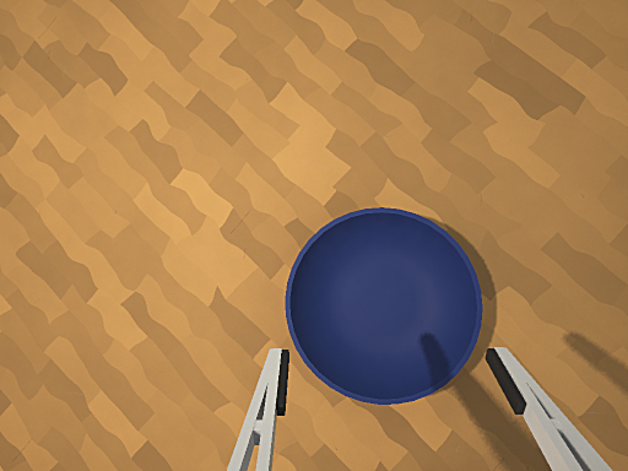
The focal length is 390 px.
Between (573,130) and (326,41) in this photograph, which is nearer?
(573,130)

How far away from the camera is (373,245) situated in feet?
0.82

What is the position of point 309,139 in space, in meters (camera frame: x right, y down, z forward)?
(-0.003, -0.067, 0.268)

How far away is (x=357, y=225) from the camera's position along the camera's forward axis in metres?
0.24

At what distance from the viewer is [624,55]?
0.25 m

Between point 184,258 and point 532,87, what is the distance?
0.852 ft

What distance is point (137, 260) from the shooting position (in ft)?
0.90

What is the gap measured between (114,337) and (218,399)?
86mm

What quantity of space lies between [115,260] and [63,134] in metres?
0.11

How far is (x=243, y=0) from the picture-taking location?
28.4cm

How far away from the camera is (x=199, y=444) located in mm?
257

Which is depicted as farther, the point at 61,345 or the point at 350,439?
the point at 61,345

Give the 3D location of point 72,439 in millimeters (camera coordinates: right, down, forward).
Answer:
(-167, 142, 268)

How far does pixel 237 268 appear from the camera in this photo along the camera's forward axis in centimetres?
26.5

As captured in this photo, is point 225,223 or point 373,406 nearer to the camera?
point 373,406

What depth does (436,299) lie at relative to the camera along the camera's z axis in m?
0.24

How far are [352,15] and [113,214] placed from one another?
0.22 m
